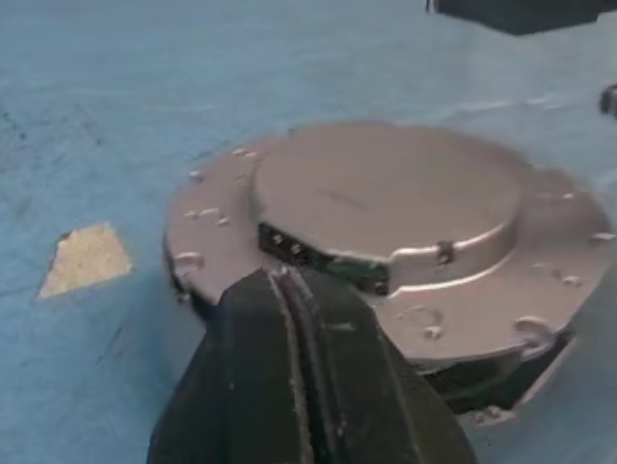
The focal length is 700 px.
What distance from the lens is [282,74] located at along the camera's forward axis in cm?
31.9

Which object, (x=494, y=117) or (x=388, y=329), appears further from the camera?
(x=494, y=117)

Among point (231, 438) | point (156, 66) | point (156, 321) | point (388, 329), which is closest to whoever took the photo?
point (231, 438)

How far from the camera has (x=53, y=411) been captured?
0.146 metres

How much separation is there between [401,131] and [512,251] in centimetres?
3.9

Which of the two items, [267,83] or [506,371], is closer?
[506,371]

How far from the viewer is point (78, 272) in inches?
7.10

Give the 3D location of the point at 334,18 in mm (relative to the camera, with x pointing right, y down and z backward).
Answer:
(13, -118, -392)

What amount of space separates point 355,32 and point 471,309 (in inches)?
11.07

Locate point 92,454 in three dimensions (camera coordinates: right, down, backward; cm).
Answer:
(-4.6, 4.7, -14.1)

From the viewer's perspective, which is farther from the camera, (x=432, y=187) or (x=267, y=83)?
(x=267, y=83)

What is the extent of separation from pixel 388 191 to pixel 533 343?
0.039 metres

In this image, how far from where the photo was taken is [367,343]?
74 millimetres

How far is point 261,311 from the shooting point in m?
0.079

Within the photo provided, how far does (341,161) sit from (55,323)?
80 mm

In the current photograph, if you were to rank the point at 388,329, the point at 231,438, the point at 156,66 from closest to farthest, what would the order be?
the point at 231,438 < the point at 388,329 < the point at 156,66

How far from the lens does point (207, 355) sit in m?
0.075

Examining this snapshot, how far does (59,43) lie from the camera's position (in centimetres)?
29.4

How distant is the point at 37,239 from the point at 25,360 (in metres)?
0.046

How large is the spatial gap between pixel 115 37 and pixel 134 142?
93 millimetres

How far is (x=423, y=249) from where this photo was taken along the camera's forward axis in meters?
0.128

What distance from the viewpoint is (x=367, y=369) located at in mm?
71

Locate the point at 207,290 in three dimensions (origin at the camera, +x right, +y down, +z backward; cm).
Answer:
(-1.9, 1.1, -12.7)
